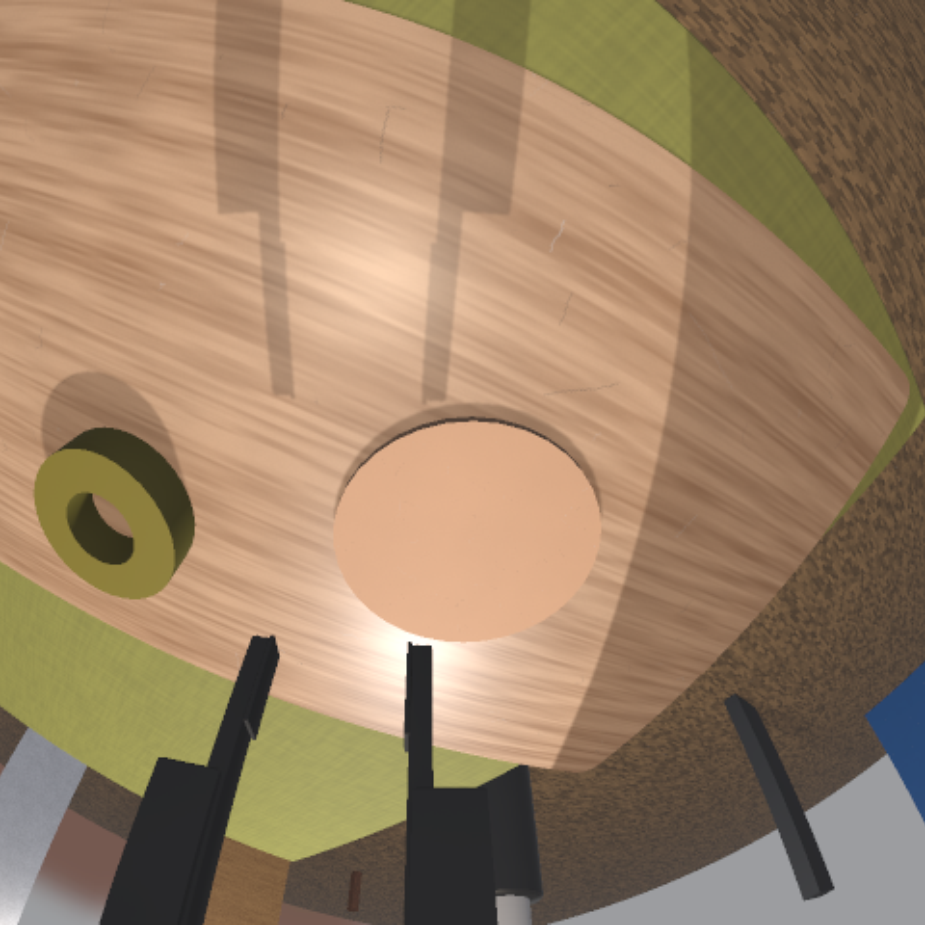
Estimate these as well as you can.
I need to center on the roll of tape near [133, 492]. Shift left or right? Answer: Left.
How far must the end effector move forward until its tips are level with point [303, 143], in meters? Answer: 0.051 meters.
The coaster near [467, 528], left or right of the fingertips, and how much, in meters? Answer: Right 0.037 meters.
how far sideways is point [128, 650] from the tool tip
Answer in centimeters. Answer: Left 13.2 centimeters.
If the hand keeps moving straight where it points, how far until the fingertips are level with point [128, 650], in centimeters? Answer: 5.6 centimeters.
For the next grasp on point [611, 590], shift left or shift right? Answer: Right.
